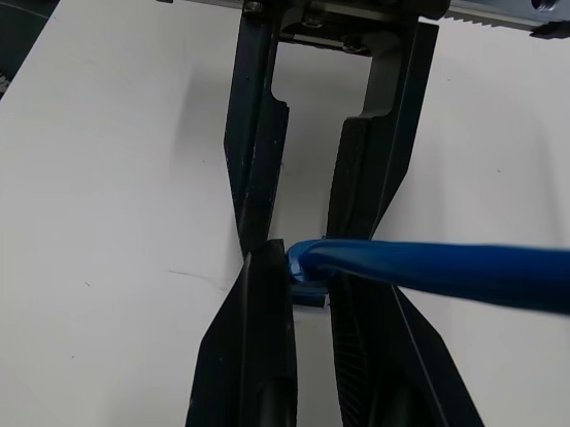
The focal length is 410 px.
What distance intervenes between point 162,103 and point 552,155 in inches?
6.54

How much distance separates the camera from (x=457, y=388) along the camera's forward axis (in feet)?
0.203

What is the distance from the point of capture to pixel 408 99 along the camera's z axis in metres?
0.103

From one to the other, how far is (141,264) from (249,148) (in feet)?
0.189

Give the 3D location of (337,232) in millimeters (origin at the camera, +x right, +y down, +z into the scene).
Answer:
(14, 5, 112)

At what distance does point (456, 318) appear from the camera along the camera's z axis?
14.6 centimetres

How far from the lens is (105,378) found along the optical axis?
118mm

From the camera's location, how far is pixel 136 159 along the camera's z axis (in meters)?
0.145

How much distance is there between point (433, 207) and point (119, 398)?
127mm

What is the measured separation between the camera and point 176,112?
6.09 inches

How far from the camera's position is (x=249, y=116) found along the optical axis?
0.105 meters

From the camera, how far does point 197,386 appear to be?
0.062 meters

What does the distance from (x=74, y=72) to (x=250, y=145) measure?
9.6 cm

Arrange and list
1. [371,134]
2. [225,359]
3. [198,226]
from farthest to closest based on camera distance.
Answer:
[198,226] → [371,134] → [225,359]

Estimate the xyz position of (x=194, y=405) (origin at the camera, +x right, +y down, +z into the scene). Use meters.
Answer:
(-0.013, 0.029, 0.059)

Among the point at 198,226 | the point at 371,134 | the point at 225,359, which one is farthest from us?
the point at 198,226

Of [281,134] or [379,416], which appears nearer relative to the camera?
[379,416]

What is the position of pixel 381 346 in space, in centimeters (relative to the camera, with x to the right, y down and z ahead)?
(1.5, 2.1, 6.4)

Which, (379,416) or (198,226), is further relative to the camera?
(198,226)

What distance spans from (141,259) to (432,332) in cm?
9.6

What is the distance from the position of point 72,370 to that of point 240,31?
108 millimetres

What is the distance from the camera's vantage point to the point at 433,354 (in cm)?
6.5

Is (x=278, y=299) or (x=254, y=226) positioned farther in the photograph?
(x=254, y=226)
